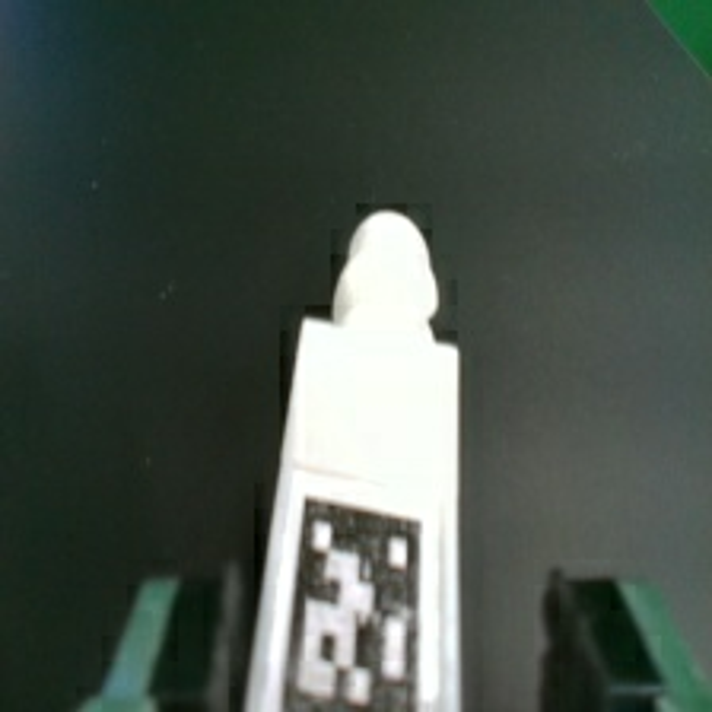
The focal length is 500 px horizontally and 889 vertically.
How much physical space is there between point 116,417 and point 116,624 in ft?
0.101

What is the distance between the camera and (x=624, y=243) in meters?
0.146

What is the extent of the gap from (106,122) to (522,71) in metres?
0.141

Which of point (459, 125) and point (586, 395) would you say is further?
point (459, 125)

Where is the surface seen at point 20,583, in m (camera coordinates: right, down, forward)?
(-0.073, 0.028, 0.108)

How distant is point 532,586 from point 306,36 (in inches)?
5.22

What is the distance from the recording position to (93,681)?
0.329 ft

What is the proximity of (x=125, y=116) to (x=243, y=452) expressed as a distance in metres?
0.089

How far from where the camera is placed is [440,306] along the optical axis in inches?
5.40

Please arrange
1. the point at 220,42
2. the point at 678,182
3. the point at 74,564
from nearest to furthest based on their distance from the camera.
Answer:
the point at 74,564
the point at 678,182
the point at 220,42

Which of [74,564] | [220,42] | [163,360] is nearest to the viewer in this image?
[74,564]

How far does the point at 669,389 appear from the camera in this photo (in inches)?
5.02

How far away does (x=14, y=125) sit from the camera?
6.46 inches

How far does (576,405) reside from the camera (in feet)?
0.412

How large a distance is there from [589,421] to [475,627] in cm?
4.4

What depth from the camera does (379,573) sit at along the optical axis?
0.076m

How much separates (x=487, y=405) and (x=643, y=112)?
0.092 metres

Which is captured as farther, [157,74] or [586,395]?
[157,74]

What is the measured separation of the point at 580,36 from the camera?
0.185m

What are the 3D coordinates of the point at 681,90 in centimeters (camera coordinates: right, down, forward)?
(11.0, -5.0, 17.3)

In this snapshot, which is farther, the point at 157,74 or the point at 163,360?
the point at 157,74

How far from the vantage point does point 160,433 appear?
122 millimetres

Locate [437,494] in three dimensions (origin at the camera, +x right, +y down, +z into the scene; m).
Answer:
(0.012, 0.013, 0.081)
